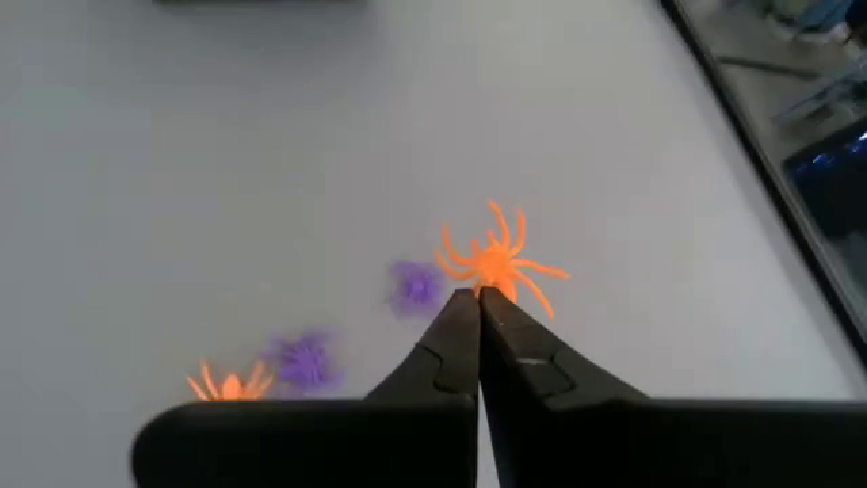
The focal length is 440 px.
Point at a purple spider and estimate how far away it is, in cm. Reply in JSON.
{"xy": [416, 297], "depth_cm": 20.9}
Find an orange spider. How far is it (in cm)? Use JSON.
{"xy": [485, 265], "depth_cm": 23.2}
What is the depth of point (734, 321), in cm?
30.5
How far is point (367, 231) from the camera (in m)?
0.211
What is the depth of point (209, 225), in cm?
18.1
